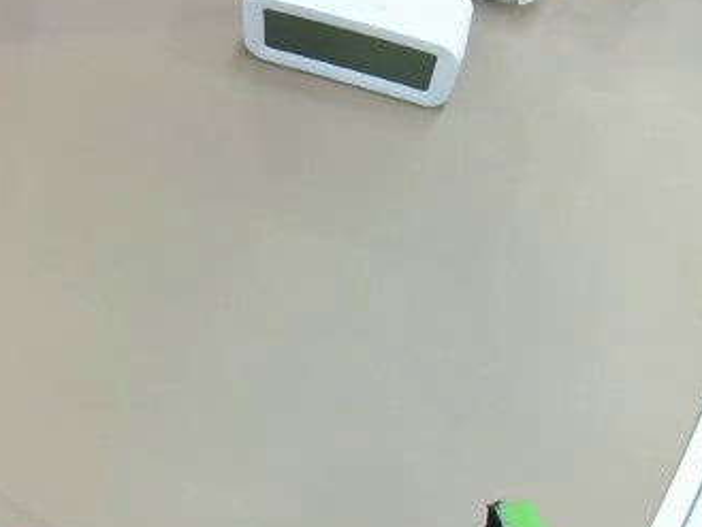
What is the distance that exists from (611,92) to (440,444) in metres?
0.275

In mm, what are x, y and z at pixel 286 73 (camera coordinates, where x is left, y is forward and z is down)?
(40, 501, -126)

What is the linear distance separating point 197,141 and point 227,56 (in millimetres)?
68

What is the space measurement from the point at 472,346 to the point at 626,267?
0.388 feet

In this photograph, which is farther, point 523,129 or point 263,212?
point 523,129

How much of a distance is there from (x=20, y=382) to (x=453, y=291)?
0.862 feet

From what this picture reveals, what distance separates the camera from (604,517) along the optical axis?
42.5 centimetres

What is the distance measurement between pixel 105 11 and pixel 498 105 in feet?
0.914

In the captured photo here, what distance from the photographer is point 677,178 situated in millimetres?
504

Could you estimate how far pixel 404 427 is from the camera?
432mm

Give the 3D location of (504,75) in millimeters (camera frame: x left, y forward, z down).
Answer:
(-107, 516, -129)

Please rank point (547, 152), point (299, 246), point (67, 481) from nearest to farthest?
point (67, 481) < point (299, 246) < point (547, 152)

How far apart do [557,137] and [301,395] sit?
9.51 inches

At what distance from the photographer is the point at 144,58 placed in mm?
497

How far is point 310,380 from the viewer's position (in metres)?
0.436

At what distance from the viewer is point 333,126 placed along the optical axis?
49.0 cm

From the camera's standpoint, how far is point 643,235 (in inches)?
19.16

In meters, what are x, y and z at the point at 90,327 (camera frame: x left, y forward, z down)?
(0.152, 0.434, 0.037)

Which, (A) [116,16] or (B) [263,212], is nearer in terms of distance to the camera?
(B) [263,212]

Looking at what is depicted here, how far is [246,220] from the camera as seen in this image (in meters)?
0.464

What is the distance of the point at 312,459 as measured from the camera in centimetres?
42.1

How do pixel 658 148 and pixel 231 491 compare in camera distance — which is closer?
pixel 231 491

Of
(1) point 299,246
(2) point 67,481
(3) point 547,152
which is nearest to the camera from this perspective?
(2) point 67,481
